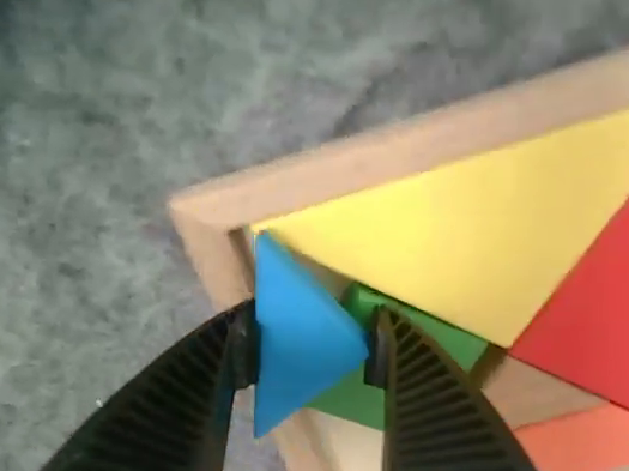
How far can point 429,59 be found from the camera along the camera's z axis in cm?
12.1

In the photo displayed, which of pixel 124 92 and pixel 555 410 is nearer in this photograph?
pixel 124 92

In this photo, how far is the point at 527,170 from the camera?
4.80 inches

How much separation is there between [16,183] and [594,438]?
170 millimetres

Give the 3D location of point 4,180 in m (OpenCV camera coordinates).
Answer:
(-0.071, -0.013, 0.123)

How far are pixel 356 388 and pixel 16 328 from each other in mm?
89

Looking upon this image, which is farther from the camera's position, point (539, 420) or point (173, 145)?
point (539, 420)

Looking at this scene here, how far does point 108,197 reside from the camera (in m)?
0.127

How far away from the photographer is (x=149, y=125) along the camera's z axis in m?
0.121

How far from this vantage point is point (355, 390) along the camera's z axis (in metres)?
0.140

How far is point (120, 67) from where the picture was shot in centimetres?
11.6

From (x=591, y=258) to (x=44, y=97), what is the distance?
13.1cm

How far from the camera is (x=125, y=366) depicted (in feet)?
0.479

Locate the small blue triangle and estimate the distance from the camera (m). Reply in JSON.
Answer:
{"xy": [289, 307], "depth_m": 0.115}

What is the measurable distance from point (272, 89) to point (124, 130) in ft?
0.114

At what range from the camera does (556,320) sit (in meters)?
0.140

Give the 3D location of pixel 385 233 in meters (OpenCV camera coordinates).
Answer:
(0.016, -0.001, 0.125)
